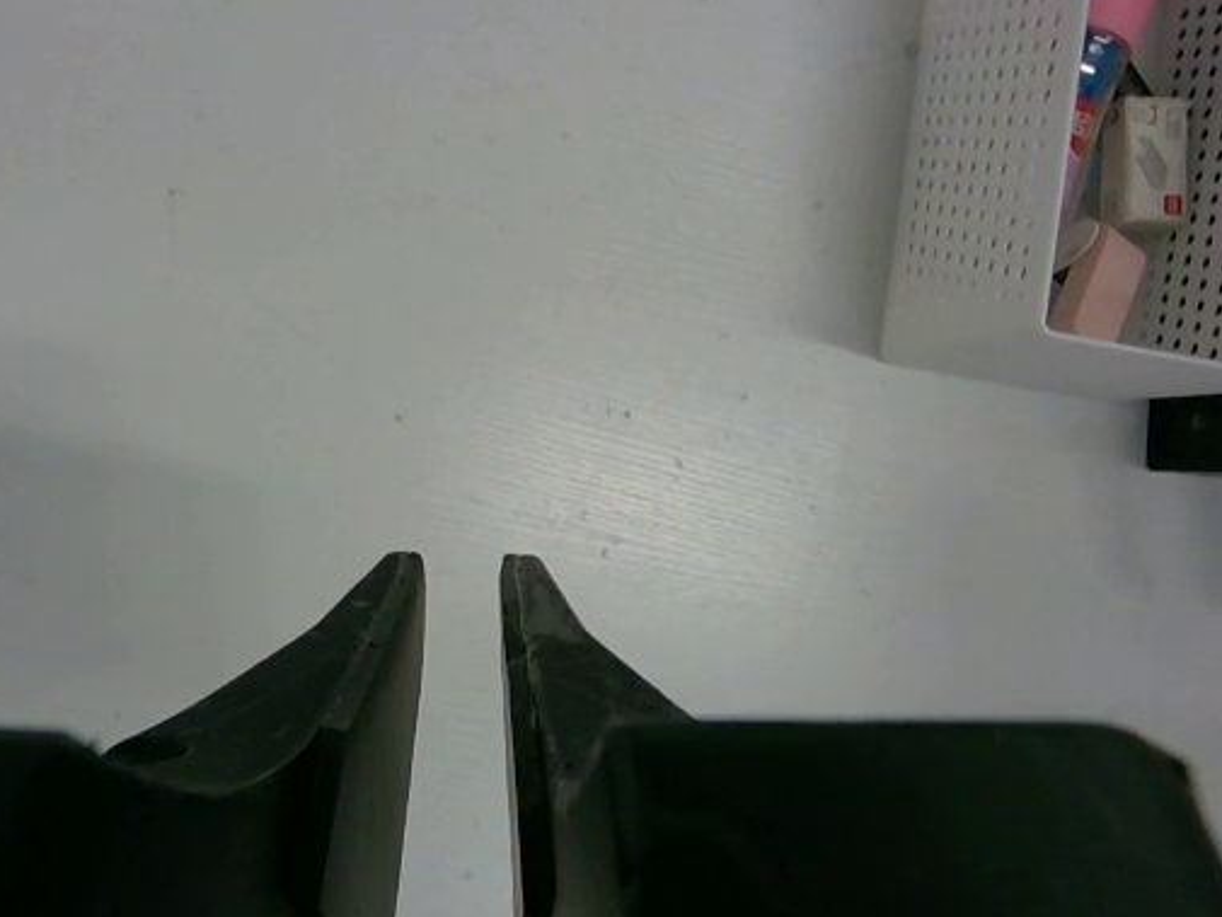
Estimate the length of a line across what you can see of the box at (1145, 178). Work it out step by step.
Actual size ≈ 5.5 cm
Edge pixels: (1145, 100), (1145, 233)
Size in the image = 233 − 100 = 133 px
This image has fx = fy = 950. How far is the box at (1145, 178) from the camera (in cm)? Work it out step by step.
Distance from the camera = focal length × actual size ÷ size in the image = 950 × 5.5 ÷ 133 = 39.3 cm
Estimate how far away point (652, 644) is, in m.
0.397
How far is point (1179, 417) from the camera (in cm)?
41.3
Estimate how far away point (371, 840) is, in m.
0.103
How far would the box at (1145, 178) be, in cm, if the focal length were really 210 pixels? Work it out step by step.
Distance from the camera = focal length × actual size ÷ size in the image = 210 × 5.5 ÷ 133 = 8.7 cm
